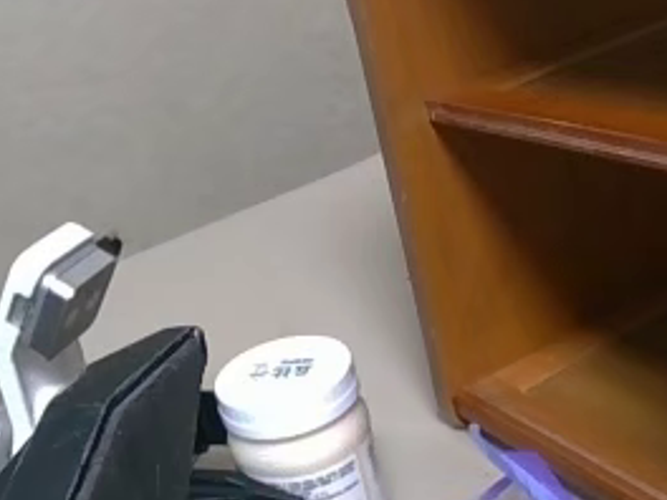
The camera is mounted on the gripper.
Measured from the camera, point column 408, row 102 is 44 centimeters away.
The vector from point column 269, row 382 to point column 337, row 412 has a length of 3 centimeters.
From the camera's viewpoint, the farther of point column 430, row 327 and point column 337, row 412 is point column 430, row 327.
